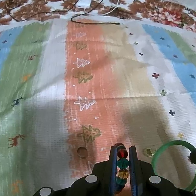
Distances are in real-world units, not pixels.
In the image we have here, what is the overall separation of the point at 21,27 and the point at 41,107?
0.416 meters

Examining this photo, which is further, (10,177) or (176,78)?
(176,78)

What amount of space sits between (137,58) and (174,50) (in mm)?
194

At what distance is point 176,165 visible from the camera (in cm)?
22.8

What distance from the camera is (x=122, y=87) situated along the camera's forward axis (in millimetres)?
335

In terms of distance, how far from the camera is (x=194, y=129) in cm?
27.8

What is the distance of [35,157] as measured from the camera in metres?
0.220

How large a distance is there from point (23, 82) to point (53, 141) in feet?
0.553

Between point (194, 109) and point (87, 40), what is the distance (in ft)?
1.198

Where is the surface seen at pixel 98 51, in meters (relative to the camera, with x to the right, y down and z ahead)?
(-0.003, -0.133, 0.413)

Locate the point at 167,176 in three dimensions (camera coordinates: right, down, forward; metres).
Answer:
(0.119, 0.139, 0.213)

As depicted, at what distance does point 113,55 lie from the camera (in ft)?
1.349

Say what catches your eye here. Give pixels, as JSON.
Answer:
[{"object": "beaded bracelet", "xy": [121, 166]}]

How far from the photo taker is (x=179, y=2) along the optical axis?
2.590ft

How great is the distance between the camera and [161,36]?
542mm

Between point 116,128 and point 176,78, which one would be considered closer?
point 116,128

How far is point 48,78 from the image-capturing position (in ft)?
1.082

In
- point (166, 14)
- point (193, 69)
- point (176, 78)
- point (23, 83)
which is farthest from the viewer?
point (166, 14)
